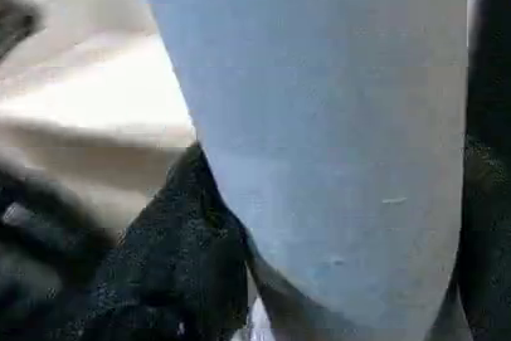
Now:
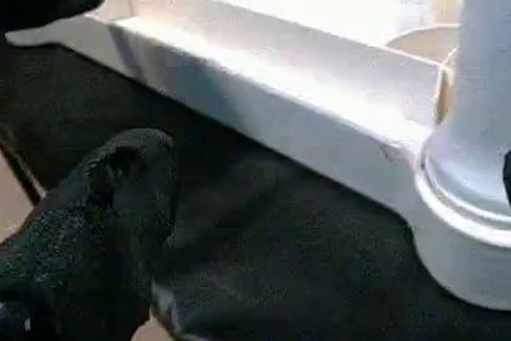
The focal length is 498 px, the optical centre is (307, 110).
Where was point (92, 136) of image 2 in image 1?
out of view
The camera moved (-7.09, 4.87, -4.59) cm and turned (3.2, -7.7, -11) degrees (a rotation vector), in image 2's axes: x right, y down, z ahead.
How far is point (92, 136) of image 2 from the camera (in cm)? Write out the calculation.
Same point in image 1: out of view, so can't triangulate
Depth ~ 26.5 cm
